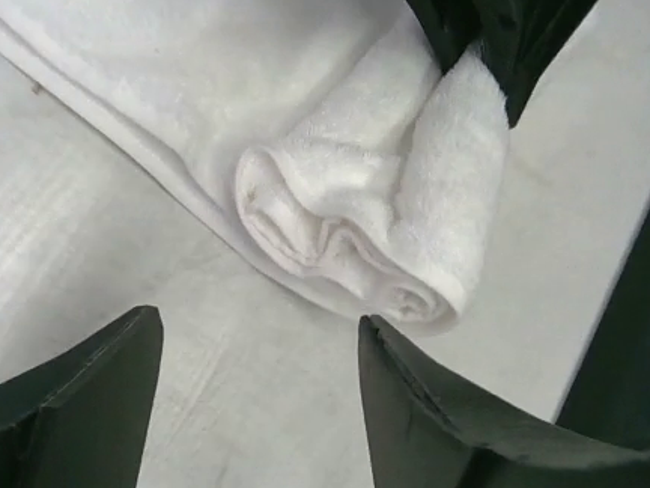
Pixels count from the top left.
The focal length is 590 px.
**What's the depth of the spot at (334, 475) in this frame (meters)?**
0.307 meters

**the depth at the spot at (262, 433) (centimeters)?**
29.1 centimeters

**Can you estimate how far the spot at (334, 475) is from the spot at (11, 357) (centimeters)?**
17.0 centimeters

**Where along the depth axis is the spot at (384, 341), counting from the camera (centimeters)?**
11.9 centimeters

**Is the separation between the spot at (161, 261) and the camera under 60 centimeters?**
yes

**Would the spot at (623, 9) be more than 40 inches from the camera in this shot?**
no

